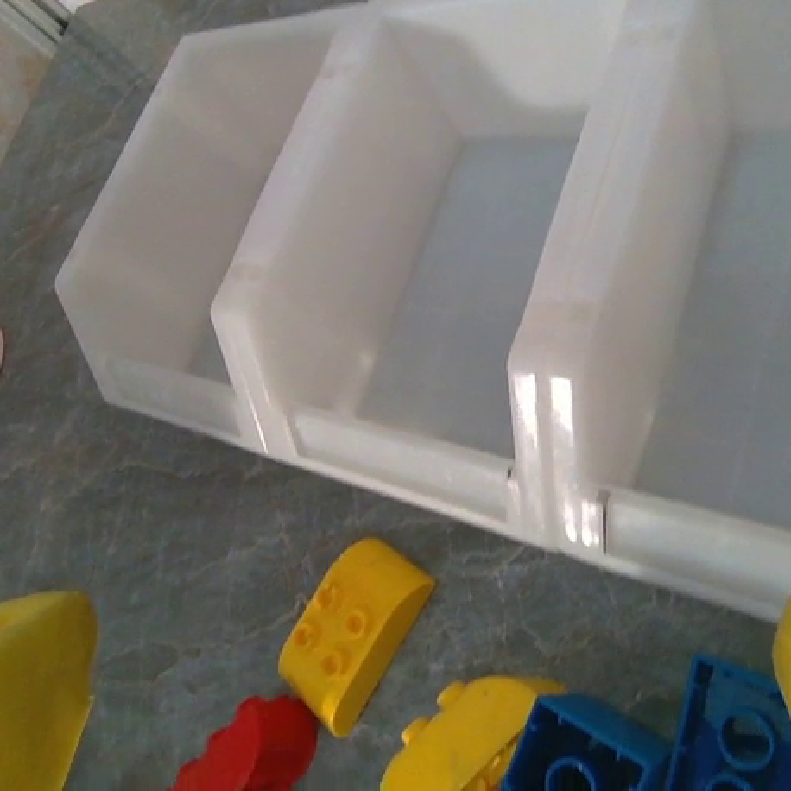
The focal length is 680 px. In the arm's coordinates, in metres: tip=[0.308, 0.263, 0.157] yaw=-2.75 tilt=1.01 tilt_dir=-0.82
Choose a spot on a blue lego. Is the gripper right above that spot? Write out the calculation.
Blue lego: at (579, 746)
Spot straight below the gripper: (661, 666)
Error right in the image ~ -0.017 m
Error up in the image ~ -0.020 m
Image right, in the arm's axes = (cos(yaw), sin(yaw)) = (cos(-2.75), sin(-2.75)) = (-0.924, -0.382)
Image up, in the arm's axes = (-sin(yaw), cos(yaw)) = (0.382, -0.924)
Move = error right * image right + error up * image up = -0.017 * (-0.924, -0.382) + (-0.020) * (0.382, -0.924) = (0.008, 0.025) m
Goal = tip + move = (0.308, 0.263) + (0.008, 0.025) = (0.316, 0.288) m
Length of the move = sqrt(0.008**2 + 0.025**2) = 0.026 m
Lined up (within 0.02 m)? 0.026 >= 0.02, so no
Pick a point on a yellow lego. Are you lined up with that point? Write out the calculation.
Yellow lego: at (372, 593)
Spot straight below the gripper: (661, 666)
Error right in the image ~ -0.092 m
Error up in the image ~ 0.026 m
Image right, in the arm's axes = (cos(yaw), sin(yaw)) = (cos(-2.75), sin(-2.75)) = (-0.924, -0.382)
Image up, in the arm's axes = (-sin(yaw), cos(yaw)) = (0.382, -0.924)
Move = error right * image right + error up * image up = -0.092 * (-0.924, -0.382) + 0.026 * (0.382, -0.924) = (0.095, 0.011) m
Goal = tip + move = (0.308, 0.263) + (0.095, 0.011) = (0.403, 0.274) m
Length of the move = sqrt(0.095**2 + 0.011**2) = 0.096 m
Lined up (within 0.02 m)? 0.096 >= 0.02, so no
